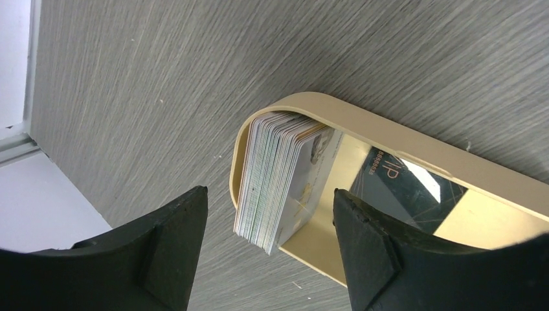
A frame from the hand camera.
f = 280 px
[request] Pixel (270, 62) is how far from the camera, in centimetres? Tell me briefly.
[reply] 18.4 cm or so.
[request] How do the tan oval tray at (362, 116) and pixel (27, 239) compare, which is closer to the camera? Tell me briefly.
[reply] Should be the tan oval tray at (362, 116).
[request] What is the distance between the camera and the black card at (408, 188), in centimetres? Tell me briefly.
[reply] The depth is 17.1 cm.
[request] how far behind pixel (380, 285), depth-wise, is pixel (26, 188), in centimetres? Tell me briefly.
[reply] 36.6 cm.
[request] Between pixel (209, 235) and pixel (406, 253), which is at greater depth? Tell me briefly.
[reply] I'd go with pixel (209, 235).
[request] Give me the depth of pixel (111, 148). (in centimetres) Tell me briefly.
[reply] Pixel (111, 148) sits about 32.3 cm away.
